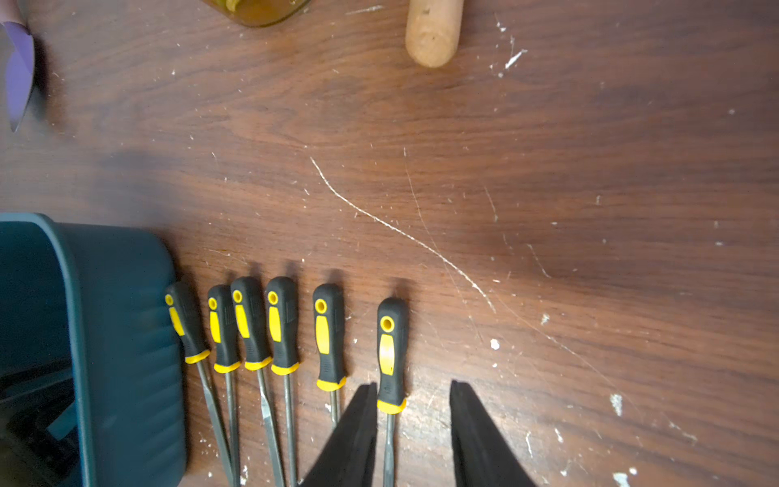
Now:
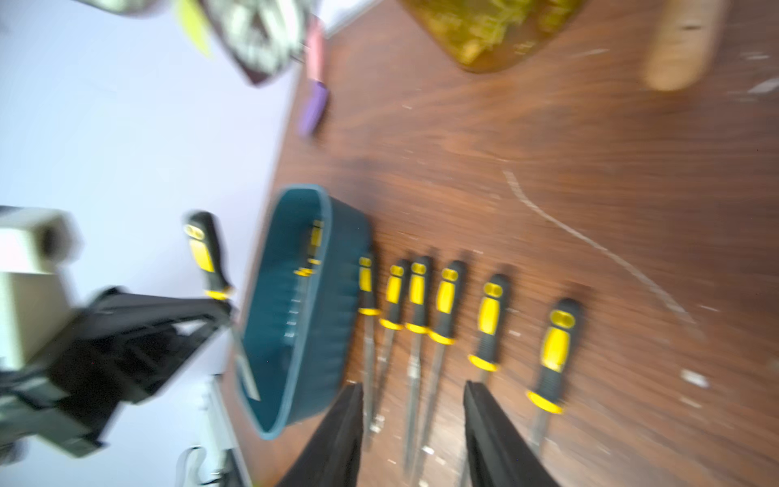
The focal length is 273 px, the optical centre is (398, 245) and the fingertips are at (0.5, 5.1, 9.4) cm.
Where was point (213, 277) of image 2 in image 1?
out of view
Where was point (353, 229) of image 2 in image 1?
[132, 263]
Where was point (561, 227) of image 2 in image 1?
[374, 221]
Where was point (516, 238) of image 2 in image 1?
[336, 239]
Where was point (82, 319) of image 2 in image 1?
out of view
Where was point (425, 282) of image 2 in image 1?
[247, 311]
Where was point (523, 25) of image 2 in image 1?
out of view
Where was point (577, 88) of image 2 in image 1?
[362, 54]
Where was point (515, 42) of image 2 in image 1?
out of view
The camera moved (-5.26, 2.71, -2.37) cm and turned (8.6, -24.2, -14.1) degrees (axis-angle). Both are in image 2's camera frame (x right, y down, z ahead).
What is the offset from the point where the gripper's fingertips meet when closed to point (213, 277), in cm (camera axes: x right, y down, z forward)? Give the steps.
In image 1: out of view, so can't triangulate
Estimated depth ≈ 20.0 cm
Right of the camera ≈ -13.6 cm
Down from the camera ≈ 2.2 cm
Offset = (right, down, depth) - fingertips = (-13.6, 2.2, 20.0) - (0.5, 5.1, 9.4) = (-14.1, -2.9, 10.6) cm
Between the fingers? no
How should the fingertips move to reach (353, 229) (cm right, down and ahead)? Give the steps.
In image 1: (132, 263)
Lens distortion: small
Without the rotation = (132, 263) rotated by (-8.6, 24.2, 14.1) degrees = (295, 257)
Disparity in x = 295 - 353 = -58 px
Pixels from centre = 295 - 398 = -103 px
Depth = (focal length × move right - pixels from centre × move ahead) / disparity = (273 × (-5.26) - (-103) × (-2.37)) / (-58) = (-1435.98 - 244.11) / (-58) = -1680.09 / (-58) = 29.0 cm
Right of the camera = (x - centre x) × depth / focal length = (353 - 398) × 29.0 / 273 = -4.8 cm
Down from the camera = (y - centre y) × depth / focal length = (229 - 245) × 29.0 / 273 = -1.7 cm
Offset = (right, down, depth) - fingertips = (-4.8, -1.7, 29.0) - (0.5, 5.1, 9.4) = (-5.3, -6.8, 19.6) cm
Between the fingers? no
